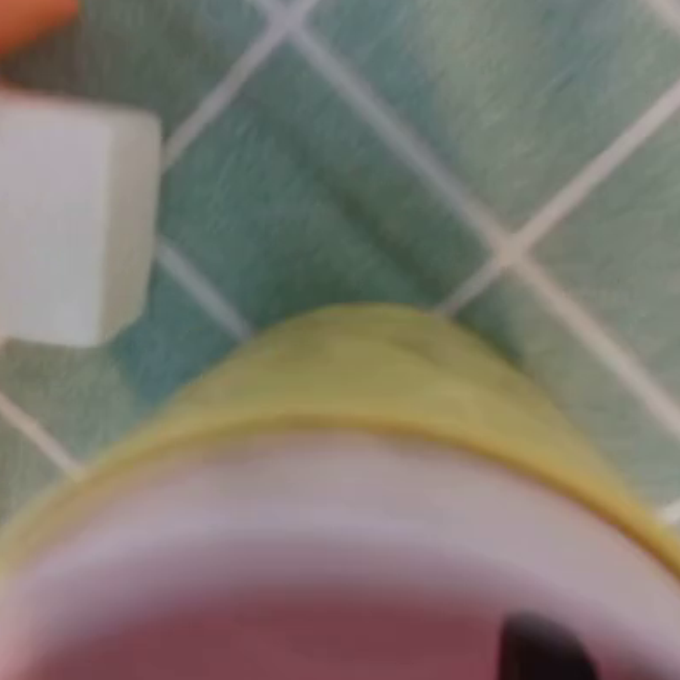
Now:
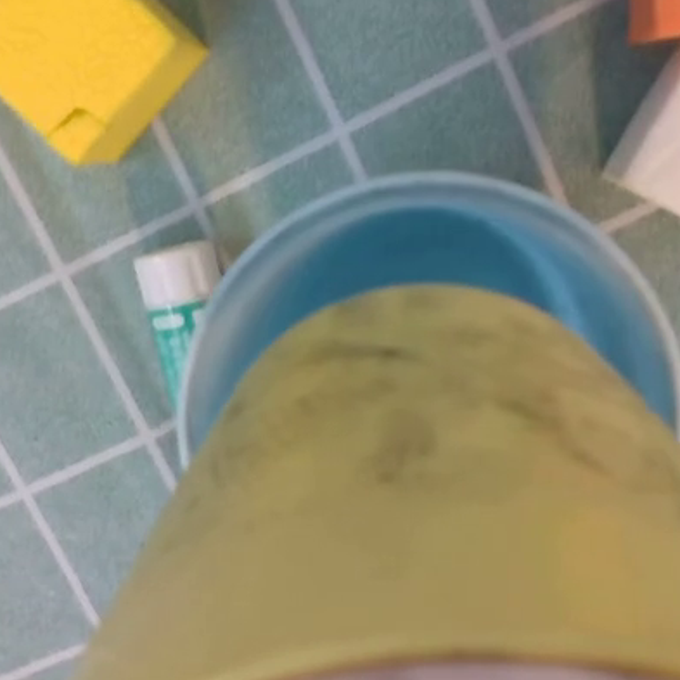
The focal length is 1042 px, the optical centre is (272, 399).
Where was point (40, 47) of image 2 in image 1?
out of view
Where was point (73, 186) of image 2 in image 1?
out of view
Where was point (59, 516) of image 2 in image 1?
out of view
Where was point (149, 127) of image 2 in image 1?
out of view
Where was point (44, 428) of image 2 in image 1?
out of view
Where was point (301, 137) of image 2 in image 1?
out of view
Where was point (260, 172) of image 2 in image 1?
out of view
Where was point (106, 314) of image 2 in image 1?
out of view
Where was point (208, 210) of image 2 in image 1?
out of view
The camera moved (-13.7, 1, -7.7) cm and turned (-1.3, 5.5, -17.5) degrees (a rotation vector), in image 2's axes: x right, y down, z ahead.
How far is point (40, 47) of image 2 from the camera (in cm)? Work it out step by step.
In image 1: out of view, so can't triangulate
Estimated depth ≈ 24.0 cm
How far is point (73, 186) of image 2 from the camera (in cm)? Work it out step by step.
In image 1: out of view, so can't triangulate
Estimated depth ≈ 29.2 cm
